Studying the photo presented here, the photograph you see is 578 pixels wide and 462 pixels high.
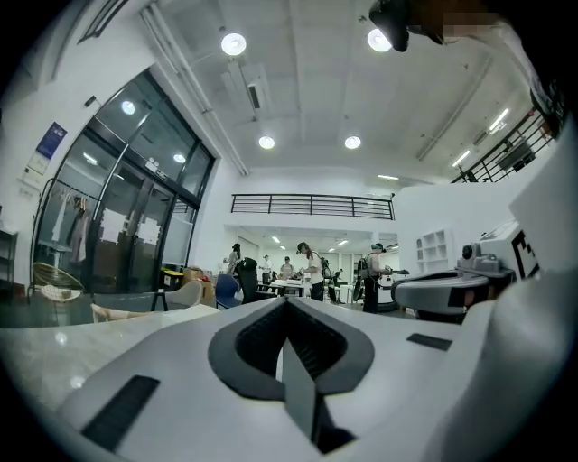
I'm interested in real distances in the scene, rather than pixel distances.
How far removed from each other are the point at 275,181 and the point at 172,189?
3439 mm

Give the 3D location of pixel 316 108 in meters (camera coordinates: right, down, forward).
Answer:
(0.955, -3.765, 3.277)

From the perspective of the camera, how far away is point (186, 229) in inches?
128.02

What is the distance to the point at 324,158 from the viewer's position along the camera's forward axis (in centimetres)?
492.4

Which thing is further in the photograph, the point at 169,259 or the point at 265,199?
the point at 265,199

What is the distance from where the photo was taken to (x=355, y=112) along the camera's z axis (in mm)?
3134

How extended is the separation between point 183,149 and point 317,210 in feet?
14.623

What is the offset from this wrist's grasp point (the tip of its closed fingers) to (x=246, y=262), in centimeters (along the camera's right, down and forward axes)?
(-55.0, 37.1, 171.3)

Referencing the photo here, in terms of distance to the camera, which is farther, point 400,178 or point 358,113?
point 400,178

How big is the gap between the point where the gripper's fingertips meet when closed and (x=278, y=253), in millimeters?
6789

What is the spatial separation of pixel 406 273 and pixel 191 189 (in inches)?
247.52

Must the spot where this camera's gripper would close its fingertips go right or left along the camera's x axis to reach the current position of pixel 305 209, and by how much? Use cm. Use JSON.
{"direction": "right", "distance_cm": 69.3}

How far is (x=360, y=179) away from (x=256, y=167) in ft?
13.847

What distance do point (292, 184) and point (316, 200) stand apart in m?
1.118

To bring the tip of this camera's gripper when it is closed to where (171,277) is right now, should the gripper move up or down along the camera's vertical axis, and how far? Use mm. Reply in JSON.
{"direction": "down", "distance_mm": 979}

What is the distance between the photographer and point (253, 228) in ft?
16.056

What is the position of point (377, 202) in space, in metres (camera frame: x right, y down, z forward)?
(3.463, -1.086, 4.473)

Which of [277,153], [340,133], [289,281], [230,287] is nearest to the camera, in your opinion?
[230,287]

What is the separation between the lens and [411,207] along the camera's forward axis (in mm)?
3034

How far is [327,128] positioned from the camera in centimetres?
388.4

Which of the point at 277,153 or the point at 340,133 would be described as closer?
the point at 340,133

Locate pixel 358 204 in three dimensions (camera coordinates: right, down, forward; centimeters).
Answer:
(262.3, -97.0, 446.4)

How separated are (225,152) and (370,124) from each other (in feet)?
16.460

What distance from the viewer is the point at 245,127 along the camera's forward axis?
3.958 metres

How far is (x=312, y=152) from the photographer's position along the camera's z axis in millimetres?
4857

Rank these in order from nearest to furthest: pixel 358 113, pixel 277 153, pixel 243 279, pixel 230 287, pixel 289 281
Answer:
pixel 243 279, pixel 230 287, pixel 289 281, pixel 358 113, pixel 277 153

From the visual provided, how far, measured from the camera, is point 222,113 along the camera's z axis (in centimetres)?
330.1
